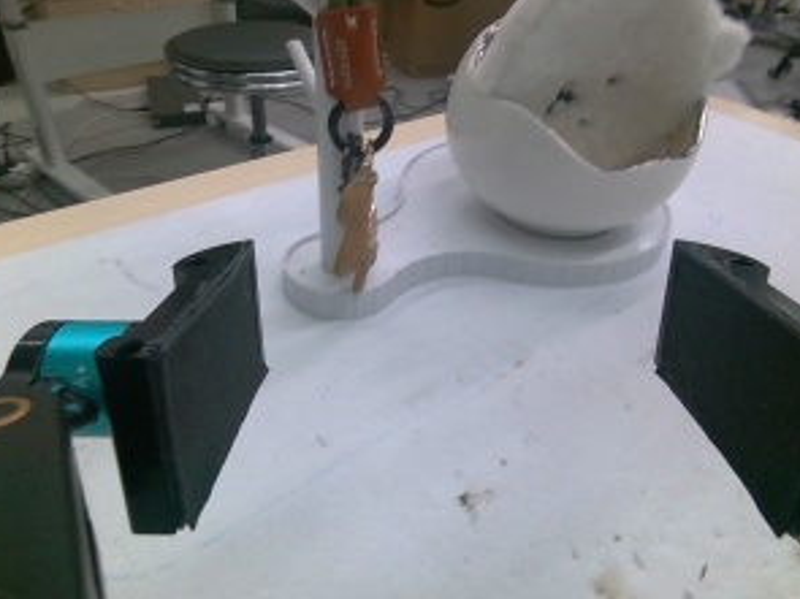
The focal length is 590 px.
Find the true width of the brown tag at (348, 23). Something like 0.8 inches.
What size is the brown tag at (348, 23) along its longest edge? I'd say 1.5 inches.
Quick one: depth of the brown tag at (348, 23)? I'd estimate 8.7 inches.
